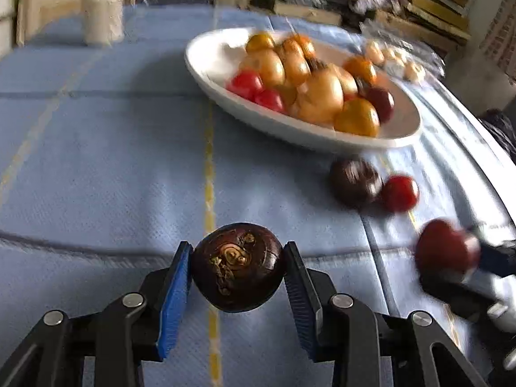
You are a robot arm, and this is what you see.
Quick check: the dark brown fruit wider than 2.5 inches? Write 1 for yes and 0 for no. 0
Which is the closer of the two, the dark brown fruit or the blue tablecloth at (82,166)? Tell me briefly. The dark brown fruit is closer.
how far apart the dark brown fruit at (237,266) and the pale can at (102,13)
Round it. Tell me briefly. About 15 inches apart.
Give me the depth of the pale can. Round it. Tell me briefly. Looks like 12 inches.
